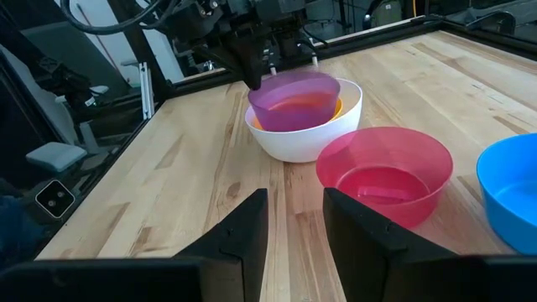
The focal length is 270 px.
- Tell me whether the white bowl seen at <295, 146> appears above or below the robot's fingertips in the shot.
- In the shot, the white bowl seen at <295, 146> is above the robot's fingertips.
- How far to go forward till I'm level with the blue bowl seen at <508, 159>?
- 12.3 centimeters along the approach axis.
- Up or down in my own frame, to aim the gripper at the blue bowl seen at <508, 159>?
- You'd move down.
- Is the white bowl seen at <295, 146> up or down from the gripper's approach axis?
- It's down.
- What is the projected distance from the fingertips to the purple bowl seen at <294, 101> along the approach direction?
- The purple bowl seen at <294, 101>: 29.7 centimeters.
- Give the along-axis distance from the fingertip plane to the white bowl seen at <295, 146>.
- 20.9 centimeters along the approach axis.
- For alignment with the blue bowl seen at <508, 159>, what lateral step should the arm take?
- 19.4 centimeters right.
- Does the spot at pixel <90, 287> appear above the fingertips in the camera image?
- No.
